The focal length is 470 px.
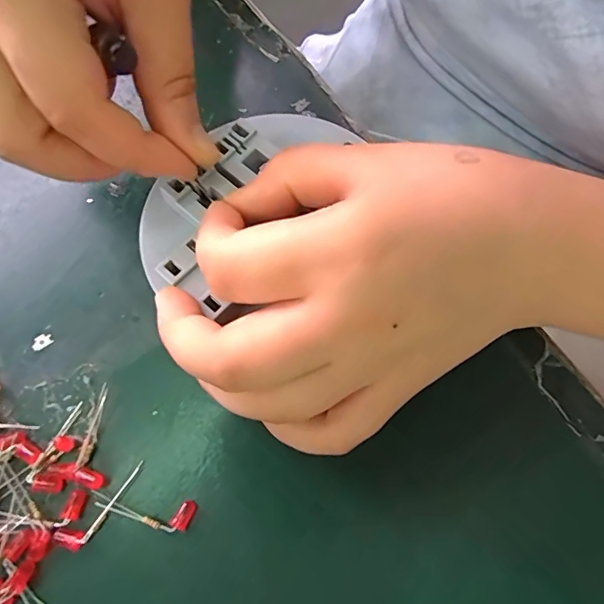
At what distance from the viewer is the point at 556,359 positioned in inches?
6.96

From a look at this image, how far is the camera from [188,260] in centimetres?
16.7

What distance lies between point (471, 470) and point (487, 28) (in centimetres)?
22.1

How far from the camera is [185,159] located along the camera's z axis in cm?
16.3

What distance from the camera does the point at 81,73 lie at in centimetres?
13.0

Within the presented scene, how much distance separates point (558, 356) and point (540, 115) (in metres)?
0.106

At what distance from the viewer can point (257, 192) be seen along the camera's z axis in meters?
0.161

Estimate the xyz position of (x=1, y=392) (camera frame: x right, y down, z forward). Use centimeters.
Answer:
(-11.2, 3.4, 17.4)

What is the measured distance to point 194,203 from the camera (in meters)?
0.178

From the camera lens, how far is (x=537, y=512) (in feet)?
0.740

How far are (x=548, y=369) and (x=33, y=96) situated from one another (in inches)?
7.61

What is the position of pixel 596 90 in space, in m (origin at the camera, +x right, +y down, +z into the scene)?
(0.106, -0.076, 0.167)

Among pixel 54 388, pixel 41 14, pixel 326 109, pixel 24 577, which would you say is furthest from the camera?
pixel 326 109

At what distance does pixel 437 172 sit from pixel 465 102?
15.3 cm

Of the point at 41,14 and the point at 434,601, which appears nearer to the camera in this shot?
the point at 41,14

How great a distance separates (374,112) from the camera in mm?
292

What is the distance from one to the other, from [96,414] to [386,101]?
0.782 feet

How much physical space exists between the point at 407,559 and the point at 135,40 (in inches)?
11.01

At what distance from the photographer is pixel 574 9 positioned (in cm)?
15.6

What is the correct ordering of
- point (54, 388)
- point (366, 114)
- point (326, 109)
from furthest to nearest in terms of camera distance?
point (366, 114), point (326, 109), point (54, 388)

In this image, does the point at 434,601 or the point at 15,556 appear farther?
the point at 434,601

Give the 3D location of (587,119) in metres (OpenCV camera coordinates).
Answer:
(0.110, -0.071, 0.181)

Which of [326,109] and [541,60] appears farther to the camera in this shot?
[326,109]
